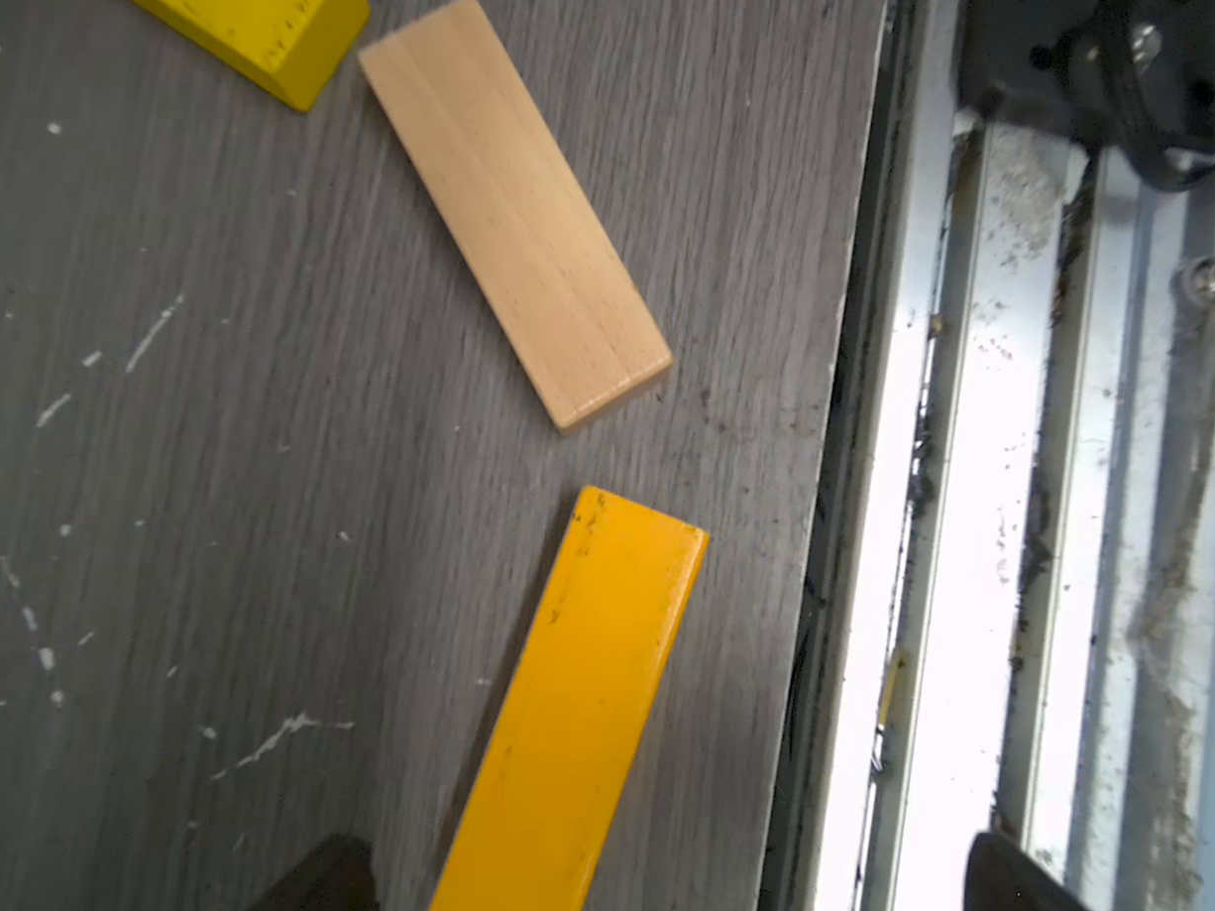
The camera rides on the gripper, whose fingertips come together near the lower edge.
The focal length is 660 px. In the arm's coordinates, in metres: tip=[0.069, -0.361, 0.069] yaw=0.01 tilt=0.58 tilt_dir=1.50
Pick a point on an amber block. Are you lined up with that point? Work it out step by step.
Amber block: at (570, 732)
Spot straight below the gripper: (637, 764)
Error right in the image ≈ -0.014 m
Error up in the image ≈ 0.010 m
Image right, in the arm's axes = (cos(yaw), sin(yaw)) = (cos(0.01), sin(0.01)) = (1.000, 0.010)
Image up, in the arm's axes = (-sin(yaw), cos(yaw)) = (-0.010, 1.000)
Move = error right * image right + error up * image up = -0.014 * (1.000, 0.010) + 0.010 * (-0.010, 1.000) = (-0.014, 0.010) m
New position = tip + move = (0.069, -0.361) + (-0.014, 0.010) = (0.055, -0.351) m
Length of the move = sqrt((-0.014)^2 + 0.010^2) = 0.017 m
Lined up (within 0.02 m)? 0.017 < 0.02, so yes
